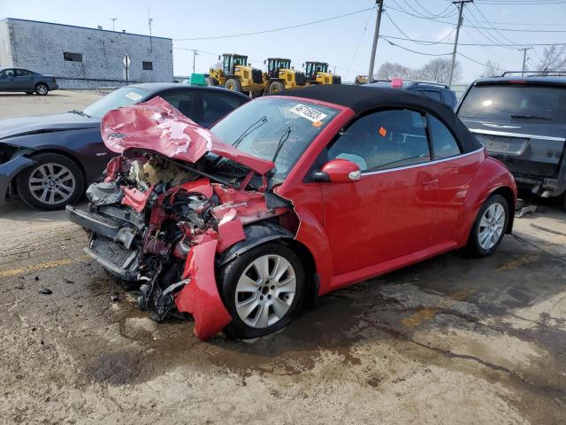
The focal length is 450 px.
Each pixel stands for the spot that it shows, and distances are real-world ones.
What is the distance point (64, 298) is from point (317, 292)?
1980mm

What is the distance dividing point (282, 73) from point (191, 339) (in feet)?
75.4

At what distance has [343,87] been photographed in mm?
3924

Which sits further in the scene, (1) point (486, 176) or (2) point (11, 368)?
(1) point (486, 176)

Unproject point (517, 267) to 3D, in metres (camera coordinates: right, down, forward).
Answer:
(2.42, 0.57, 4.64)

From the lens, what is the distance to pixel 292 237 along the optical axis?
9.91 ft

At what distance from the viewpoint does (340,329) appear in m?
3.26

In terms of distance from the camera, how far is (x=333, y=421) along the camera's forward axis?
2.38 meters

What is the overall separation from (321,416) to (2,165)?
4767mm

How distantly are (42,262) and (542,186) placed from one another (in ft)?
20.4

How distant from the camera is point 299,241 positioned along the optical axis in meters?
3.05

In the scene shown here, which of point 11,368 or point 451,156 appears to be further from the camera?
point 451,156

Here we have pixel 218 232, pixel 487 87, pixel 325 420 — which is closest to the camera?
pixel 325 420

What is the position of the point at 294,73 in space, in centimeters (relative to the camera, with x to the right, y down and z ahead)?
(63, -734, 2386)

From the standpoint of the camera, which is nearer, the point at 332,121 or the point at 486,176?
the point at 332,121

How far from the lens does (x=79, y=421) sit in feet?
7.58

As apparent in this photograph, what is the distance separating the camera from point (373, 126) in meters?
3.61

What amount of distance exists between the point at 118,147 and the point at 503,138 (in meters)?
5.43

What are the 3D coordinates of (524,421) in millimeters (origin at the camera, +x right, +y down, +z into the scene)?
(1315, 1137, 2447)

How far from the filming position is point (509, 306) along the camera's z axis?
3.78 metres

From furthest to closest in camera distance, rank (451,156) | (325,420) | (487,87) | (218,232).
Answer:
1. (487,87)
2. (451,156)
3. (218,232)
4. (325,420)

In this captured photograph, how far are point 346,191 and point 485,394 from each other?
157 cm

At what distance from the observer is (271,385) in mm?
2643
